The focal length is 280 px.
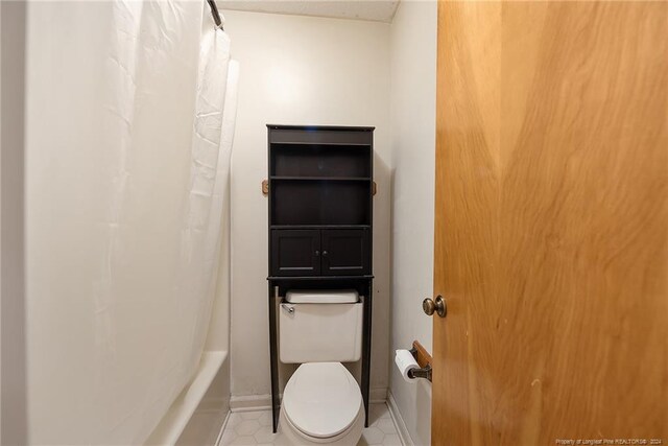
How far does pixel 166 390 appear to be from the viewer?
0.89 m

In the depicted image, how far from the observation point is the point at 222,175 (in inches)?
52.7

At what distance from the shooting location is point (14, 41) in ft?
1.39

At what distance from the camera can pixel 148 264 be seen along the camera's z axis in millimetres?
739

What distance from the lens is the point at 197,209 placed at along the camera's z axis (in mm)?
1047

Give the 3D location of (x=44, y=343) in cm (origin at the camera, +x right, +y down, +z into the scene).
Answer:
(-49, 20, 47)

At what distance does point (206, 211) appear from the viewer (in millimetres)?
1110

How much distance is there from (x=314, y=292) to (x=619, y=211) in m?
1.30

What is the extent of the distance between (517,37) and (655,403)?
52cm

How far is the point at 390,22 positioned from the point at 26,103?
1.79 metres

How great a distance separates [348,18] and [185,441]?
2.19 meters

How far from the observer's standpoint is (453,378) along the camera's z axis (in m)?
0.66

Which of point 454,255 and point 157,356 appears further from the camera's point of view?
point 157,356

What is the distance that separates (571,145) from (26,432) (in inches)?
37.7

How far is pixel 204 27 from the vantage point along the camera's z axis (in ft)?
3.58

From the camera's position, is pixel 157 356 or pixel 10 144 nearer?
pixel 10 144

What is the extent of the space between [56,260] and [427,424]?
51.0 inches

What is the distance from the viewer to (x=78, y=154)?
1.68 feet

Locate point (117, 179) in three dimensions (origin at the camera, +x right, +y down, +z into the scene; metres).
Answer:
(-0.46, -0.09, 0.59)

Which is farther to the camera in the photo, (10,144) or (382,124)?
(382,124)

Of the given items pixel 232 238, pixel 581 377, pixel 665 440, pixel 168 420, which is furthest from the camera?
pixel 232 238

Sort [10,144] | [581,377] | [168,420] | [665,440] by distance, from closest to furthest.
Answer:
[665,440] < [581,377] < [10,144] < [168,420]

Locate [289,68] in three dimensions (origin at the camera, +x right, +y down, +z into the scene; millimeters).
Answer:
(-261, -910, 1624)
